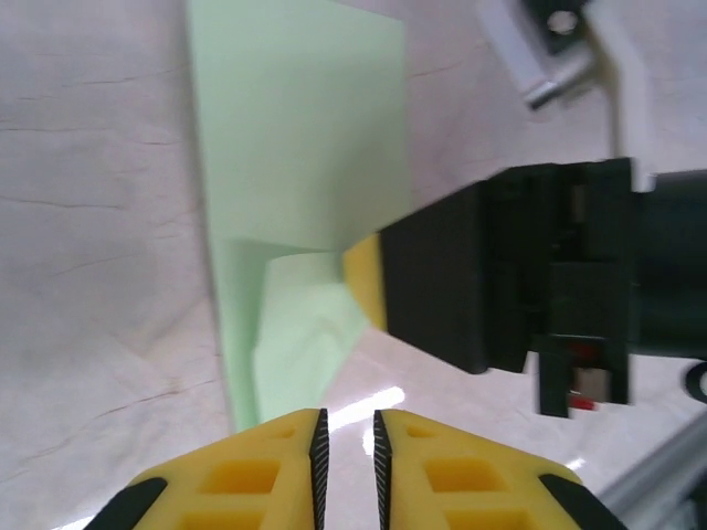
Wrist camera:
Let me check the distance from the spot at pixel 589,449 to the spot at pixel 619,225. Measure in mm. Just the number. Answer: 233
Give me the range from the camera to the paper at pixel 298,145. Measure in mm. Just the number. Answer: 179
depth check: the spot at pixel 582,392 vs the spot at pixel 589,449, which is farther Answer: spot at pixel 589,449
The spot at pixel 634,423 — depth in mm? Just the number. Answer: 295
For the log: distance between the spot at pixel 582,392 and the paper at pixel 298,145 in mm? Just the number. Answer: 134
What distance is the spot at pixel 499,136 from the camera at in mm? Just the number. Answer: 235
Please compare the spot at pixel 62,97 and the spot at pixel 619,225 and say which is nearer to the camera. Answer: spot at pixel 619,225
